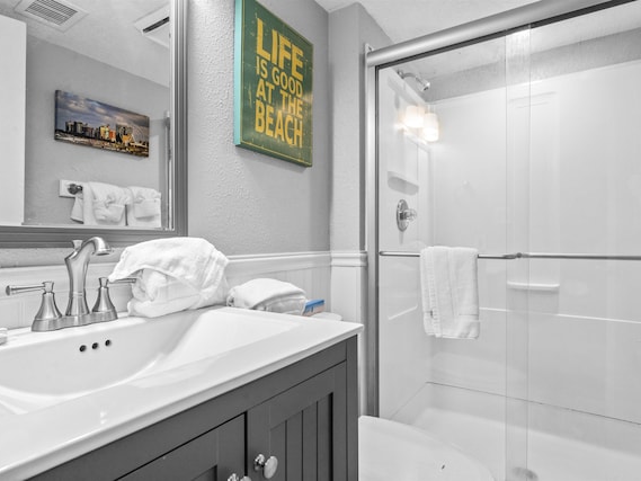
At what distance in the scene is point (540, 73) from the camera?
141cm

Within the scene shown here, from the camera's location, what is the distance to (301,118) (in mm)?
1601

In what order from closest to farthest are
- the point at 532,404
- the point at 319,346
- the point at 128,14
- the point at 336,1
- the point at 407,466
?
the point at 319,346, the point at 128,14, the point at 407,466, the point at 532,404, the point at 336,1

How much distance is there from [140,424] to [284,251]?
3.66 ft

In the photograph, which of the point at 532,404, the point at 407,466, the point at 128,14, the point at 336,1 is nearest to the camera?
the point at 128,14

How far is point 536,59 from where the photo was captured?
1413 mm

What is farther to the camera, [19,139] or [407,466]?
[407,466]

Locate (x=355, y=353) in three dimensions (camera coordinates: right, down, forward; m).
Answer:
(0.08, 0.25, 0.84)

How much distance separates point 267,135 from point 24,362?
999mm

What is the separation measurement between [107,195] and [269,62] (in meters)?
0.81

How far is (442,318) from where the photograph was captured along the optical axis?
5.20 feet

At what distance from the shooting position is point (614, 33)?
130cm

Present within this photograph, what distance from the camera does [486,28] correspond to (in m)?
1.46

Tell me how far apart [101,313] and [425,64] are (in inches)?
60.7

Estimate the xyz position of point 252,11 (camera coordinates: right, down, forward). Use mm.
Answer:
(-237, -801, 1320)

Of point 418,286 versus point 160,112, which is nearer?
point 160,112

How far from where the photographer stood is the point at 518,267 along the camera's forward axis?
147 centimetres

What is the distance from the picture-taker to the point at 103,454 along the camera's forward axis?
1.29 feet

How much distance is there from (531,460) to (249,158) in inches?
60.8

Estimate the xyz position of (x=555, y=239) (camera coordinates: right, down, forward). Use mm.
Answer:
(892, -4, 1411)

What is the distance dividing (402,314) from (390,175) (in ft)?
2.12

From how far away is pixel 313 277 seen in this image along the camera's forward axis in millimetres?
1684

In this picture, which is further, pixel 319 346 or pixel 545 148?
pixel 545 148
